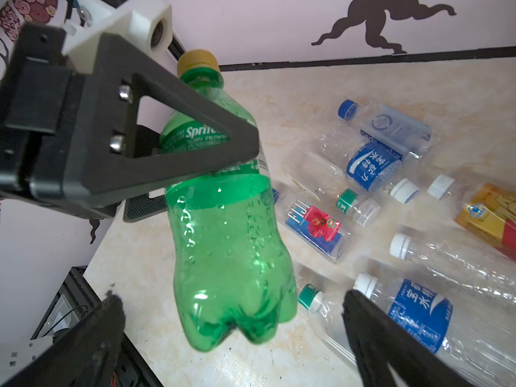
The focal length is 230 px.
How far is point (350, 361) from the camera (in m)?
0.30
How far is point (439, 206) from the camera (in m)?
0.33
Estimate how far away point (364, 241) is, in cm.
35.3
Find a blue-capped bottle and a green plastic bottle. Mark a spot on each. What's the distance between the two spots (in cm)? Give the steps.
Blue-capped bottle: pixel (403, 134), depth ≈ 33.7 cm
Green plastic bottle: pixel (218, 217), depth ≈ 10.6 cm
Difference across the image ≈ 27.0 cm
Depth difference = 33.7 - 10.6 = 23.1 cm
Total distance = sqrt(difference across the image^2 + depth difference^2) = sqrt(27.0^2 + 23.1^2) = 35.5 cm
